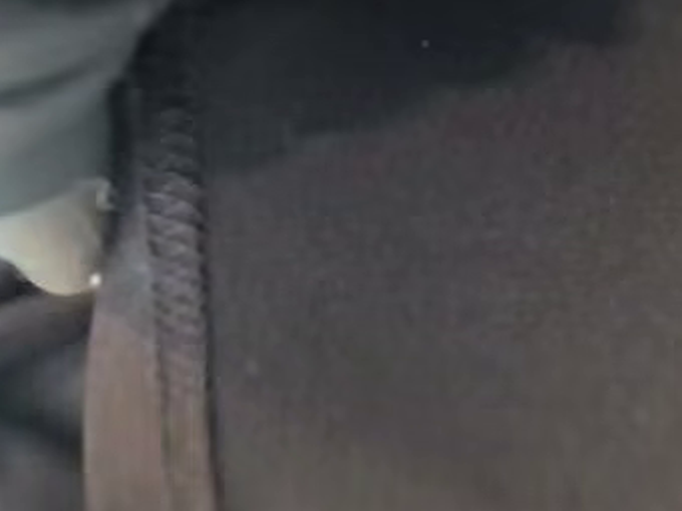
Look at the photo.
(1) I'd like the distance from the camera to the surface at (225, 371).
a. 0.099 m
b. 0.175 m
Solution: a. 0.099 m
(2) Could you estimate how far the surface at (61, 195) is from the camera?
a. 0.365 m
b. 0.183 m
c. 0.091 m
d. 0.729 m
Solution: c. 0.091 m
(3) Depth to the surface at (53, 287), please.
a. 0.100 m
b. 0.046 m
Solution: a. 0.100 m
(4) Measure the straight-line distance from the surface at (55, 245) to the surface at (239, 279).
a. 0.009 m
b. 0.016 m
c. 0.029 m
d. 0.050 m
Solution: c. 0.029 m
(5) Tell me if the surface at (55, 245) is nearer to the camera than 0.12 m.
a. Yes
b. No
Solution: a. Yes
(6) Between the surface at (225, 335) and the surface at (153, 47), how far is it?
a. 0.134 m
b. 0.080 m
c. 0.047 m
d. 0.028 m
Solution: c. 0.047 m
